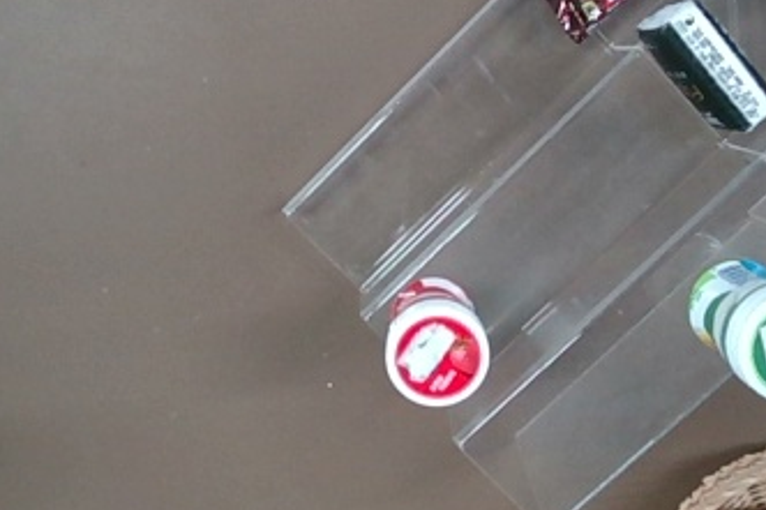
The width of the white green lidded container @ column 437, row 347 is 0.049 metres.
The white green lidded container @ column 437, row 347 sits 0.444 metres from the camera.
